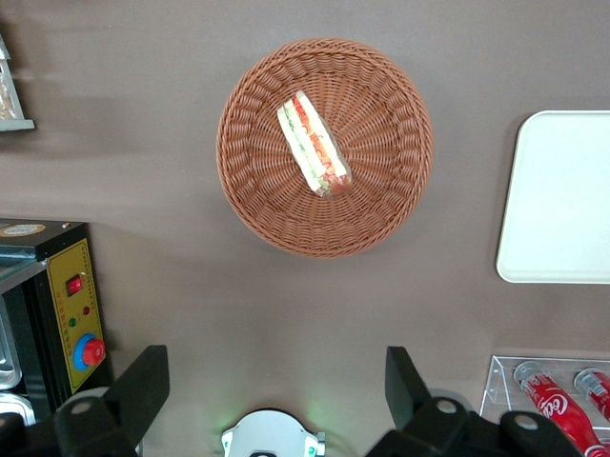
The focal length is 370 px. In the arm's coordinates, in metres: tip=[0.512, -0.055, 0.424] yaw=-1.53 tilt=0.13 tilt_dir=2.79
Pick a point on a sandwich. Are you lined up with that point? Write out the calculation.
Sandwich: pixel (314, 145)
Going straight down, the gripper lands at: (311, 190)
Offset right in the image ≈ 0.007 m
Offset up in the image ≈ 0.071 m
Image right, in the arm's axes = (cos(yaw), sin(yaw)) = (cos(-1.53), sin(-1.53)) = (0.041, -0.999)
Image up, in the arm's axes = (-sin(yaw), cos(yaw)) = (0.999, 0.041)
Move = offset right × image right + offset up × image up = 0.007 × (0.041, -0.999) + 0.071 × (0.999, 0.041) = (0.071, -0.004) m
Target = tip + move = (0.512, -0.055) + (0.071, -0.004) = (0.583, -0.059) m
Distance to move = √(0.071² + (-0.004)²) = 0.071 m
Lined up (within 0.02 m)? 0.071 ≥ 0.02, so no
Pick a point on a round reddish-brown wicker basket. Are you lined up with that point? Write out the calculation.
Round reddish-brown wicker basket: pixel (381, 190)
Going straight down, the gripper lands at: (311, 190)
Offset right in the image ≈ 0.105 m
Offset up in the image ≈ 0.000 m
Image right, in the arm's axes = (cos(yaw), sin(yaw)) = (cos(-1.53), sin(-1.53)) = (0.041, -0.999)
Image up, in the arm's axes = (-sin(yaw), cos(yaw)) = (0.999, 0.041)
Move = offset right × image right + offset up × image up = 0.105 × (0.041, -0.999) + 0.000 × (0.999, 0.041) = (0.004, -0.105) m
Target = tip + move = (0.512, -0.055) + (0.004, -0.105) = (0.516, -0.160) m
Distance to move = √(0.004² + (-0.105)²) = 0.105 m
Lined up (within 0.02 m)? 0.105 ≥ 0.02, so no
